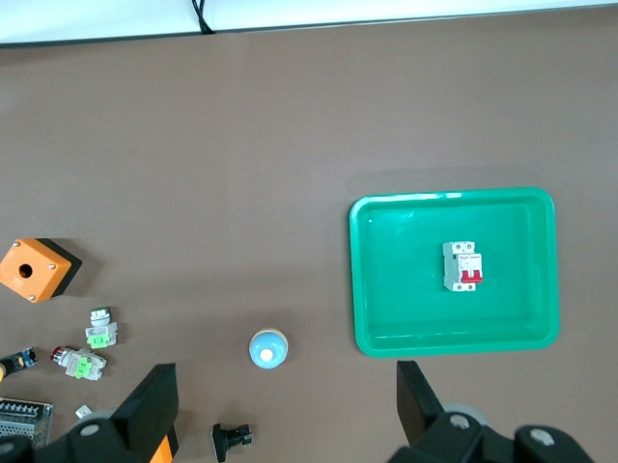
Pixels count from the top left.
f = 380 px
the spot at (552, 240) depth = 23.8 inches
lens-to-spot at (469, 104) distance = 24.6 inches
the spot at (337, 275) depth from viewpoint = 24.9 inches
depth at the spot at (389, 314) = 24.9 inches
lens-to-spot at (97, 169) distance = 24.8 inches
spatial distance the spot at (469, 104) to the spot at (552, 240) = 10.3 inches
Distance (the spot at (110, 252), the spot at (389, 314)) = 19.1 inches
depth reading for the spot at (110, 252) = 24.9 inches
